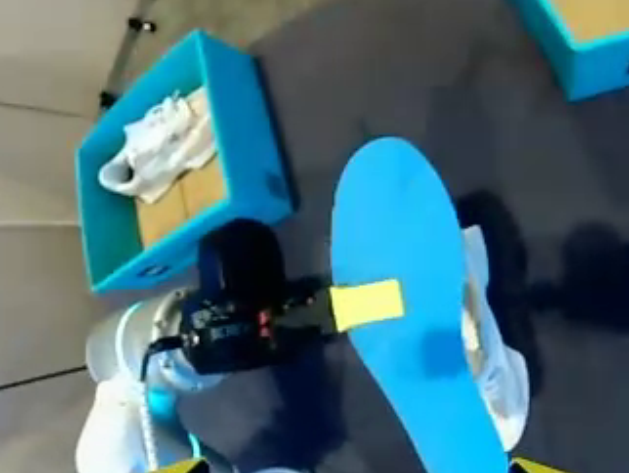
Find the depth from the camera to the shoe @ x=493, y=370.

Somewhere near 371mm.

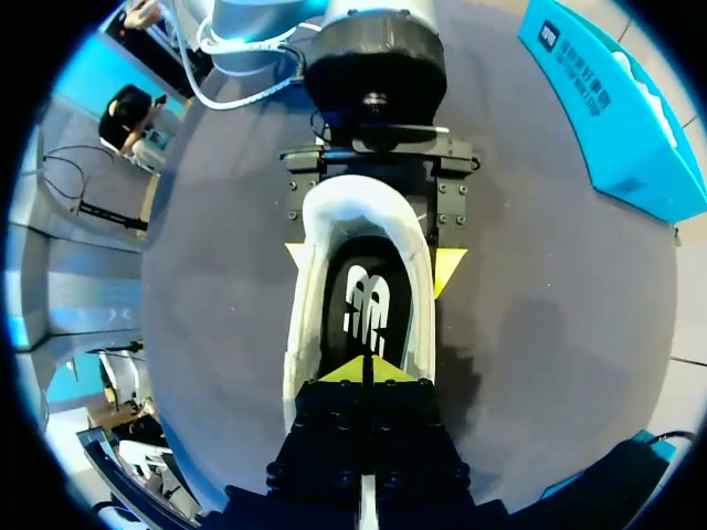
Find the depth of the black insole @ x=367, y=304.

Somewhere near 152mm.

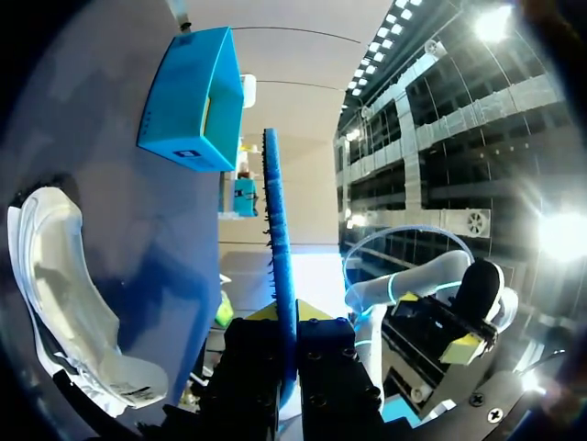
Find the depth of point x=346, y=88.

Somewhere near 1886mm.

